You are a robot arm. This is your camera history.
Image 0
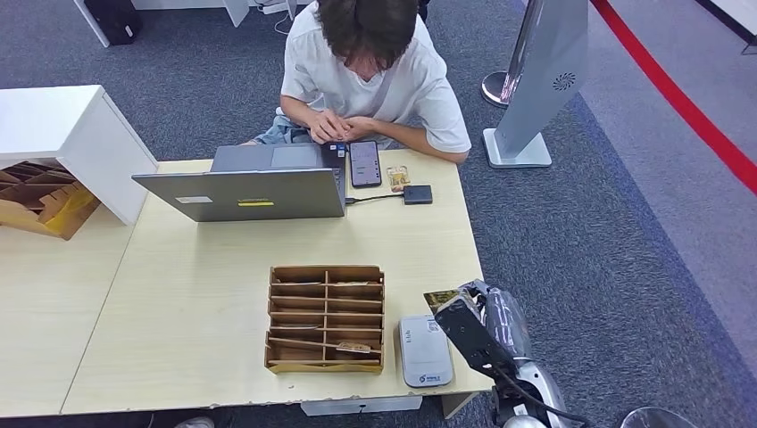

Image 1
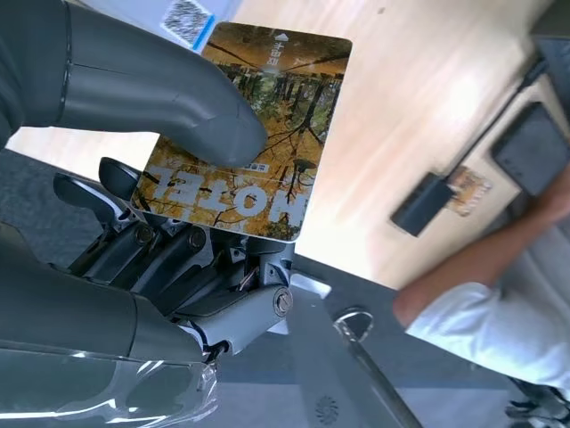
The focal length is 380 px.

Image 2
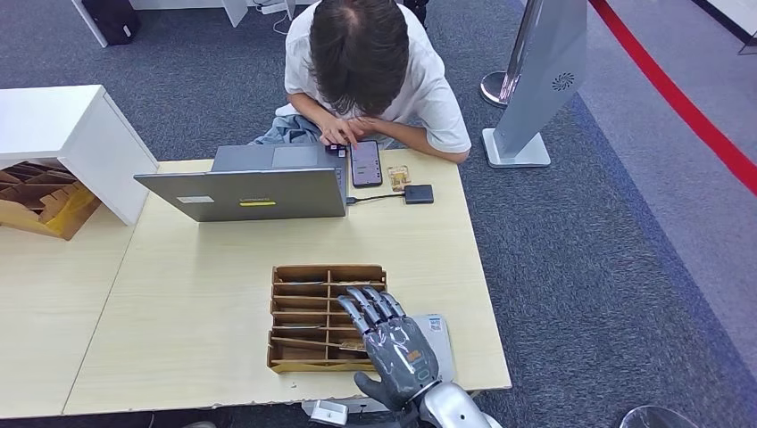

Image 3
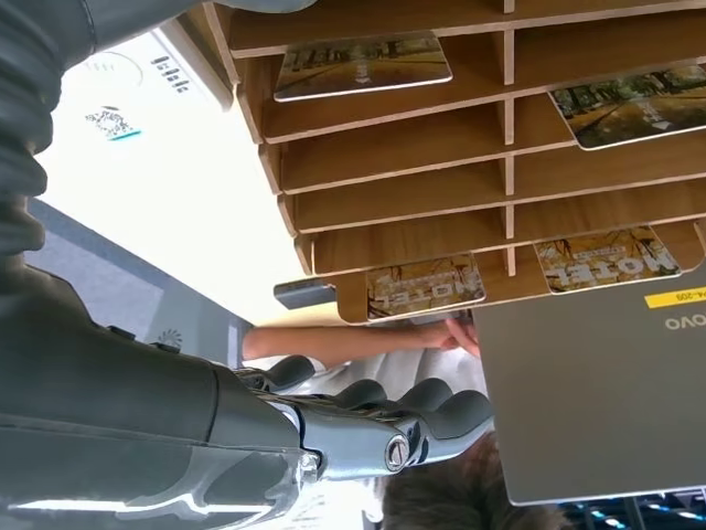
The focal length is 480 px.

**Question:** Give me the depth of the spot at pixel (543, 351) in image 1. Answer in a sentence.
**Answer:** The spot at pixel (543, 351) in image 1 has a depth from the camera of 472 mm.

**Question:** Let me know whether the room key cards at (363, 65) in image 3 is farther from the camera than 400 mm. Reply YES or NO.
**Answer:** NO

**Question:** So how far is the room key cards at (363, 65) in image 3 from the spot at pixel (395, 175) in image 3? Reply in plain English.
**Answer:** Straight-line distance, the room key cards at (363, 65) in image 3 to the spot at pixel (395, 175) in image 3: 61 mm.

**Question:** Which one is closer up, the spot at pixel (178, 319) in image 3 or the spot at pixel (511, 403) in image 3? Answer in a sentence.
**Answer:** Of the spot at pixel (178, 319) in image 3 and the spot at pixel (511, 403) in image 3, the one in front from the camera's view is the spot at pixel (511, 403) in image 3.

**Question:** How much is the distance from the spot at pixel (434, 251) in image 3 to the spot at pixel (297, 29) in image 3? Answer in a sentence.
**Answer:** The distance from the spot at pixel (434, 251) in image 3 to the spot at pixel (297, 29) in image 3 is 117 mm.

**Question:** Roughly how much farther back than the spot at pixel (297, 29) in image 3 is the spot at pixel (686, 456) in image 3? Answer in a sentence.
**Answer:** Measured from the camera, the spot at pixel (686, 456) in image 3 sits behind the spot at pixel (297, 29) in image 3 by 134 mm.

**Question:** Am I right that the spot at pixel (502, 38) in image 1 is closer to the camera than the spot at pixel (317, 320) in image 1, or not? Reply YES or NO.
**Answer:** YES

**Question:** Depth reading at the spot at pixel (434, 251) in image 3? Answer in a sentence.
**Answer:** The spot at pixel (434, 251) in image 3 has a depth from the camera of 235 mm.

